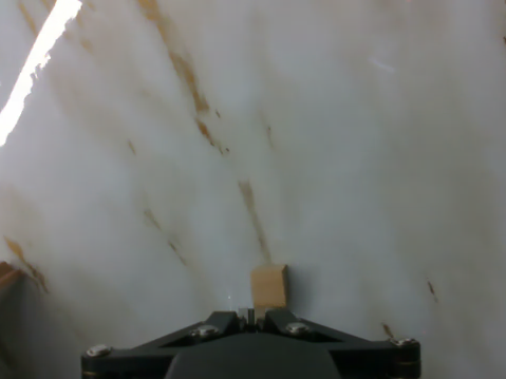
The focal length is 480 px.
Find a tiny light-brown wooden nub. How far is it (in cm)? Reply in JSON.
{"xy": [269, 275], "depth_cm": 27.1}
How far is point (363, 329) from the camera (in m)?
0.274
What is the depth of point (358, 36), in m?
0.273
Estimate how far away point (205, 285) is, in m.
0.290
